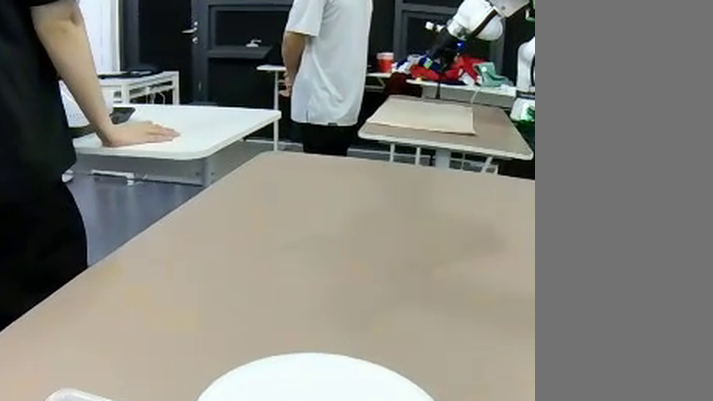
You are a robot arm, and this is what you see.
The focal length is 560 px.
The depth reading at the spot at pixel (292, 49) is 89.9 inches.
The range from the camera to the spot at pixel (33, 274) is 41.9 inches.
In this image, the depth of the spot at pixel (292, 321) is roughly 18.9 inches.
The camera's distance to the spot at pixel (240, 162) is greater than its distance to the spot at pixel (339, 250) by 151.9 inches.
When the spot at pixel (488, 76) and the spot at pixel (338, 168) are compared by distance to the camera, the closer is the spot at pixel (338, 168).
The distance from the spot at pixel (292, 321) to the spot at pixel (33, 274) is 30.2 inches.
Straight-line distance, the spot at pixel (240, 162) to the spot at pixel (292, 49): 88.6 inches.
